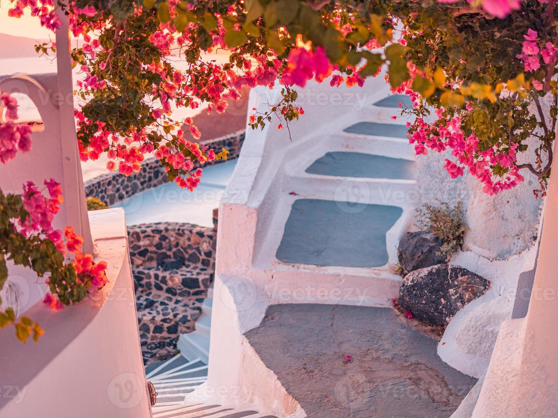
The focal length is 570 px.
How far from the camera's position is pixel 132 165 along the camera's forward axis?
11.6 ft

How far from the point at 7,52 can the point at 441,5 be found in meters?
10.3

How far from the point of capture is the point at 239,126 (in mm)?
18916

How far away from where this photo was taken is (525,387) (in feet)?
8.57

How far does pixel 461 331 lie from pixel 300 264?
1.88 m

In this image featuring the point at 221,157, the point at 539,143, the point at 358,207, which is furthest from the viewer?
the point at 358,207

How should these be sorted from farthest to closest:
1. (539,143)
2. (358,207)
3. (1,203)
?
(358,207) > (539,143) > (1,203)

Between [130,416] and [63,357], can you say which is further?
[130,416]

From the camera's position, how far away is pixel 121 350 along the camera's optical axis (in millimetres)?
3000

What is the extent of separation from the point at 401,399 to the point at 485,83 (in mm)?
2814

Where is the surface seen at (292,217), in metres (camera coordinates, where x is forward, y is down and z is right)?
(7.34, 0.11, 0.17)

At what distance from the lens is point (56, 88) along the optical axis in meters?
2.90

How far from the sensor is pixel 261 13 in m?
1.36

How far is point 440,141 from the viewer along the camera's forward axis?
3.84 metres

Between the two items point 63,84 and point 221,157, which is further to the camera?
point 221,157

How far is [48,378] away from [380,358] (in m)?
3.45

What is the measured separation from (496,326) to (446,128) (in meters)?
1.98

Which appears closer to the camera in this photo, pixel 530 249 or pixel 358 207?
pixel 530 249

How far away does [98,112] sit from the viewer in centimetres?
298

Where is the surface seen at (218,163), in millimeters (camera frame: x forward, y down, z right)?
(16626, -1337, -1767)

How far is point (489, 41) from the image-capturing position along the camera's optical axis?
8.82 ft

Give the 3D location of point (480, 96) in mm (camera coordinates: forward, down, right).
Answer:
(1437, -281, 503)

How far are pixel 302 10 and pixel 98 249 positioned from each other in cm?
253
